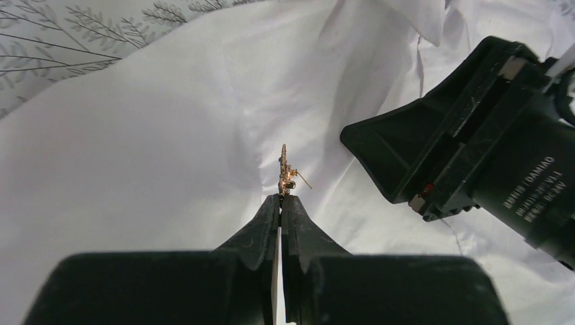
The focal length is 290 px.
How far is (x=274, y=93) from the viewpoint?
8.65 inches

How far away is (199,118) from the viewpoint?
0.196 meters

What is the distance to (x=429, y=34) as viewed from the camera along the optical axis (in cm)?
23.4

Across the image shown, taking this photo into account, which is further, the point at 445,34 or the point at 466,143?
the point at 445,34

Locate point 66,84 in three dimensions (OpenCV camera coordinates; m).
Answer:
(-0.129, -0.047, 0.166)

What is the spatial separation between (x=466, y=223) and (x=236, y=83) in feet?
0.863

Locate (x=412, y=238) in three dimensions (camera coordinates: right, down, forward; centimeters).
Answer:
(11.6, 6.9, 27.3)

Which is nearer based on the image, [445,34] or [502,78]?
[502,78]

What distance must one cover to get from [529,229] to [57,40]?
0.266 m

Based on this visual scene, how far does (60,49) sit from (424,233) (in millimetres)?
311

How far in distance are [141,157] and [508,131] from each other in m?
0.200

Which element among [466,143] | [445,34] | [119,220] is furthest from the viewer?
[445,34]

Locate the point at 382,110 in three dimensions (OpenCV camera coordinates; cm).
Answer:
(8.4, -4.9, 26.2)

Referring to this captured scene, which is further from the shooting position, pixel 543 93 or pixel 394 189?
pixel 394 189

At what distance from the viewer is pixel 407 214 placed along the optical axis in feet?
0.898

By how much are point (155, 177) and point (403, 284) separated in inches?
7.15

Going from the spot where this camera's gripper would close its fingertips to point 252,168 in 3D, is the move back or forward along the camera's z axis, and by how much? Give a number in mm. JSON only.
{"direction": "forward", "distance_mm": 48}

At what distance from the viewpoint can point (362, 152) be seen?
0.705 feet

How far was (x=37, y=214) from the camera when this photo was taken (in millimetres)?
154

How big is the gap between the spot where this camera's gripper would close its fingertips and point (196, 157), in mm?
79

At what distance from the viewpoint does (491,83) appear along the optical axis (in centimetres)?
13.8

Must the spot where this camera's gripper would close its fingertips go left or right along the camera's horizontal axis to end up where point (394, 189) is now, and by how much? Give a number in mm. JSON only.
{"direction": "right", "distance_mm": 68}

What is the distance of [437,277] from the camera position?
0.031 metres

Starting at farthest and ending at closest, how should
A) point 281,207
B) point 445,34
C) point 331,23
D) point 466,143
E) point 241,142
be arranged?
point 445,34 → point 331,23 → point 241,142 → point 466,143 → point 281,207

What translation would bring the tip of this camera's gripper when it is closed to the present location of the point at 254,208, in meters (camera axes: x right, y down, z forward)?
(-0.021, 0.010, 0.046)

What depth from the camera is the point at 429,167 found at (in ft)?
0.550
